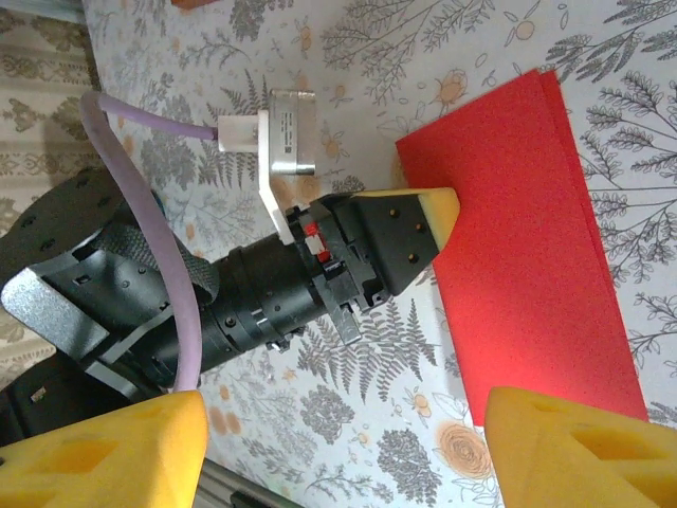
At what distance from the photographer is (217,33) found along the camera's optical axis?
1.285 feet

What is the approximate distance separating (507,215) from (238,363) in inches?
13.80

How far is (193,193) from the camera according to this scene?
1.557 ft

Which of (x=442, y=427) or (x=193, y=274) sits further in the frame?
(x=442, y=427)

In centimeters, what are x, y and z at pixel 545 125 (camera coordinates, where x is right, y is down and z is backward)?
(10.7, -6.7, -21.5)

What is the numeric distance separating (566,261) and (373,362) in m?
0.166

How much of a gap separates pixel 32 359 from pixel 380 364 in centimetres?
52.2

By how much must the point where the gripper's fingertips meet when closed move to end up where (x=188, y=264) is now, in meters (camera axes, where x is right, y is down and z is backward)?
(-0.075, -0.031, -0.105)

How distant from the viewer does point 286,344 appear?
0.244 metres

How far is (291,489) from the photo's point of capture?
44.6 cm

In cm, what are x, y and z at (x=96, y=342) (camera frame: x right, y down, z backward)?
(-10.6, 3.9, -17.8)

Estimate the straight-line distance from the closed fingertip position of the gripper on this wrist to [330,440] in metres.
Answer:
0.323

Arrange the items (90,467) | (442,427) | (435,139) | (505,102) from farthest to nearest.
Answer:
1. (442,427)
2. (435,139)
3. (505,102)
4. (90,467)

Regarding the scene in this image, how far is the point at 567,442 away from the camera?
66 mm

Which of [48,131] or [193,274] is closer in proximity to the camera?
[193,274]

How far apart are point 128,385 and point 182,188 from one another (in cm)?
34.2

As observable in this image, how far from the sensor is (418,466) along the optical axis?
317mm

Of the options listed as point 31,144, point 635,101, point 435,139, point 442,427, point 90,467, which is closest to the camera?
point 90,467

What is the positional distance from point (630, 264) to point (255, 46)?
32.7 centimetres

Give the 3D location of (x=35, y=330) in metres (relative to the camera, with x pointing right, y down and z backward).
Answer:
(-0.121, 0.030, -0.161)

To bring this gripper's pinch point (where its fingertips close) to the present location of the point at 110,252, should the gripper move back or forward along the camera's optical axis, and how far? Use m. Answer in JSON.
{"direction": "forward", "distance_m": 0.068}

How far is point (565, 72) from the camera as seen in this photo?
20.5 cm

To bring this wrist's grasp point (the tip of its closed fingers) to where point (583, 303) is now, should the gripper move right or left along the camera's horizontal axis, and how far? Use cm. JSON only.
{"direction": "right", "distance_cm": 12.8}

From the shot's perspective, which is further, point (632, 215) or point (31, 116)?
point (31, 116)

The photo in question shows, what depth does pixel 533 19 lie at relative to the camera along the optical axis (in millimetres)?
211

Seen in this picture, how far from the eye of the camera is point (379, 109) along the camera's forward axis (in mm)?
284

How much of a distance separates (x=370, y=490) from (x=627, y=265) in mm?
281
